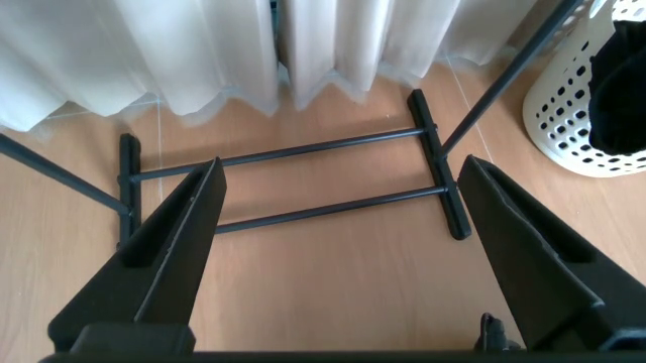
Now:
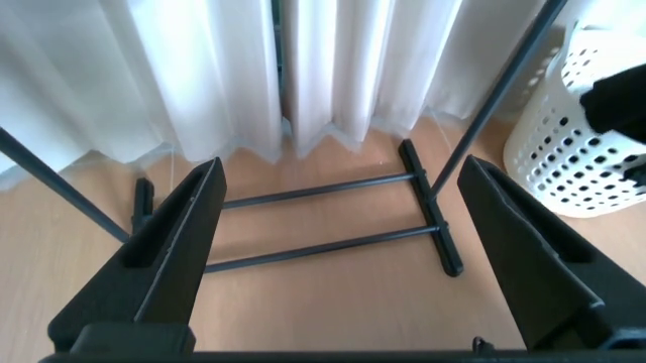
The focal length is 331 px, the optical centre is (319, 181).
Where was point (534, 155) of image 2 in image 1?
[560, 111]
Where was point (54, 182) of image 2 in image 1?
[13, 148]
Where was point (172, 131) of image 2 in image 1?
[154, 81]
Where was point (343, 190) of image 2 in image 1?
[346, 146]
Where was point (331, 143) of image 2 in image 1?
[334, 93]
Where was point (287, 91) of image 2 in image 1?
[283, 34]
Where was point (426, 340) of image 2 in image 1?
[429, 304]
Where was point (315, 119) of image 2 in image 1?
[315, 67]
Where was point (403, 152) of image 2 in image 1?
[412, 104]
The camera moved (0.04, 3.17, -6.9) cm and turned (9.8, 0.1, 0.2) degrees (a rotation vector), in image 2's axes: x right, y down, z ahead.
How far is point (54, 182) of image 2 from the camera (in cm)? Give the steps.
Match in image 1: (13, 148)
Lens distortion: small
Without the rotation = (13, 148) rotated by (-9.8, -0.1, -0.2) degrees = (13, 206)
Shift in x = 13 - 54 = -41 px
Pixels from centre = 13 - 319 = -306 px
Depth = (focal length * move right - pixels from centre * move ahead) / shift = (331 * 0.04 - (-306) * (-6.9)) / (-41) = (13.24 - 2111.4) / (-41) = -2098.16 / (-41) = 51.2 cm
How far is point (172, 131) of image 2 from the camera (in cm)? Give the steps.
Match in image 1: (154, 81)
Lens distortion: small
Without the rotation = (154, 81) rotated by (-9.8, -0.1, -0.2) degrees = (159, 141)
Shift in x = 159 - 172 = -13 px
Pixels from centre = 159 - 319 = -160 px
Depth = (focal length * move right - pixels from centre * move ahead) / shift = (331 * 0.04 - (-160) * (-6.9)) / (-13) = (13.24 - 1104) / (-13) = -1090.76 / (-13) = 83.9 cm
